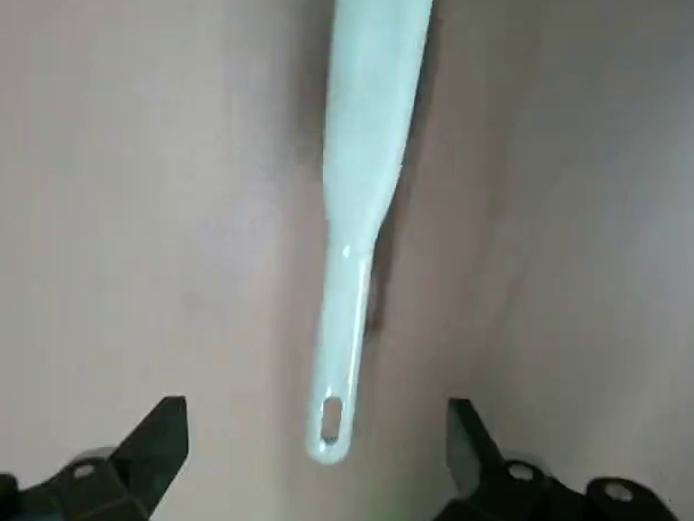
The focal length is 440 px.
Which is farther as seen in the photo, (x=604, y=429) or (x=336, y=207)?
(x=604, y=429)

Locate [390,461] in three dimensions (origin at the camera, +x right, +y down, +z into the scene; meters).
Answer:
(0.037, 0.169, 0.369)

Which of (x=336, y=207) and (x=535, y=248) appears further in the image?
(x=535, y=248)

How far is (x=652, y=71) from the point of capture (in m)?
0.234

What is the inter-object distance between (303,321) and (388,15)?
7.86 inches

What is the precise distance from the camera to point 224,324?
0.314 meters

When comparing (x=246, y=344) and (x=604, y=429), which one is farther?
(x=604, y=429)

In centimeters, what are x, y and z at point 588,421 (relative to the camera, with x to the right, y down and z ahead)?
(18.9, 12.6, 34.2)

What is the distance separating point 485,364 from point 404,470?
0.126 meters

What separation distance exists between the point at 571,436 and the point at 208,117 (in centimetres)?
35.4

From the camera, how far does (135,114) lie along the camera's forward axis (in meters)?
0.253

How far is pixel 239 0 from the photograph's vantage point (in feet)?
0.742

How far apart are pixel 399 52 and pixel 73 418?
0.375m

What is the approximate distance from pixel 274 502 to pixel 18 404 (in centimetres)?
23.2

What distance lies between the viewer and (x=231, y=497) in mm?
397

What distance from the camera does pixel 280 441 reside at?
0.363 m

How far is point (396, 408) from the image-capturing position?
343mm

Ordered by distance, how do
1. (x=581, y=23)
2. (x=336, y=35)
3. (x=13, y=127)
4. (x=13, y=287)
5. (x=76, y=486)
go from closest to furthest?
1. (x=76, y=486)
2. (x=336, y=35)
3. (x=581, y=23)
4. (x=13, y=127)
5. (x=13, y=287)

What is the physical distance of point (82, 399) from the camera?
1.154ft

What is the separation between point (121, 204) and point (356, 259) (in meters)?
0.159

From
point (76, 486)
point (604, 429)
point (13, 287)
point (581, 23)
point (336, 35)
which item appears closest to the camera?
point (76, 486)

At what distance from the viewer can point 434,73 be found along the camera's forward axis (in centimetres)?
23.8

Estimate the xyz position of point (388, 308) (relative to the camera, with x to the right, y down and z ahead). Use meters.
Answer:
(0.028, 0.033, 0.304)
